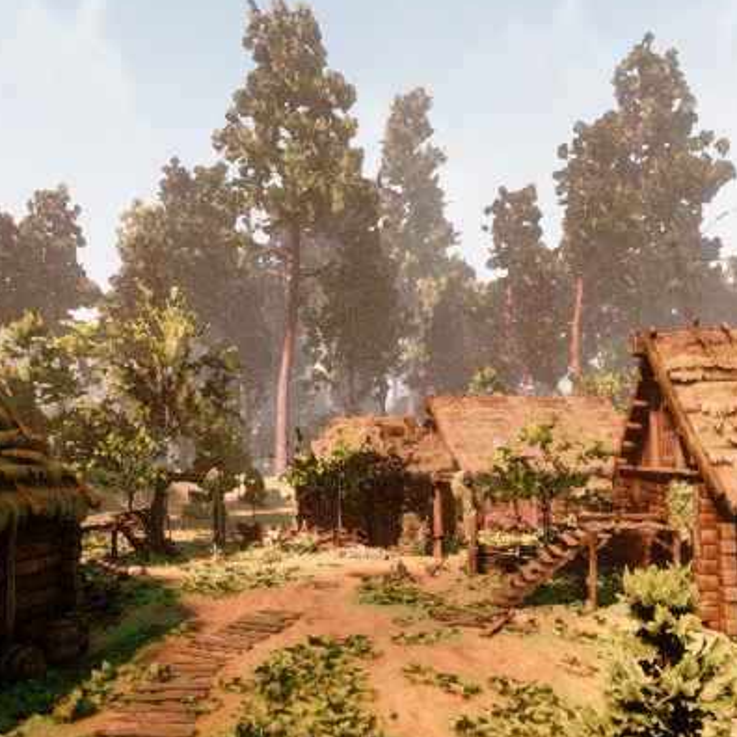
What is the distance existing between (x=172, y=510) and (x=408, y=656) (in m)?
37.7

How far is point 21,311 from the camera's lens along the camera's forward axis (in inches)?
2361

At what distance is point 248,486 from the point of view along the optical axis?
1613 inches

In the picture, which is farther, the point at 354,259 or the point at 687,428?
the point at 354,259

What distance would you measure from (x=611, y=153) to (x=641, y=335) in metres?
64.4

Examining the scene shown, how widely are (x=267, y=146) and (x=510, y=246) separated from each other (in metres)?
32.1

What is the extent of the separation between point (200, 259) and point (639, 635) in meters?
70.5

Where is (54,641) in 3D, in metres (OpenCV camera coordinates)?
(-6.50, 5.65, 11.54)

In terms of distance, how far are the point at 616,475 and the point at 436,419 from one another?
14.8 meters

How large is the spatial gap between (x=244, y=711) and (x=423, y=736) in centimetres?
306

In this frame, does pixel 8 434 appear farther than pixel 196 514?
No

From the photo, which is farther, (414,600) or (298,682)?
(414,600)

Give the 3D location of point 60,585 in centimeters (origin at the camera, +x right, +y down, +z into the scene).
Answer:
(-735, 518, 1343)

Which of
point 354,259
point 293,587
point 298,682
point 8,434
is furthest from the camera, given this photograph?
point 354,259

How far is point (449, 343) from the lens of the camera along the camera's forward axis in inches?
3046

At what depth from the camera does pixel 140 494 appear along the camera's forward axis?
154 feet

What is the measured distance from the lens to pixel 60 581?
1345cm

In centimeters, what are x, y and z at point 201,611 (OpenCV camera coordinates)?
(-471, 685, 1596)

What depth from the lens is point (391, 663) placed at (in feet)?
39.6

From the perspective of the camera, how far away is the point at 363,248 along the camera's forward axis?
71.6 meters

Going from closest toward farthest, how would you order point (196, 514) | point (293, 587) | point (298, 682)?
point (298, 682) < point (293, 587) < point (196, 514)

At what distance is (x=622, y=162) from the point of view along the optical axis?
75.0 meters

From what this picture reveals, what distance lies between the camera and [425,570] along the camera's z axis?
2172 cm
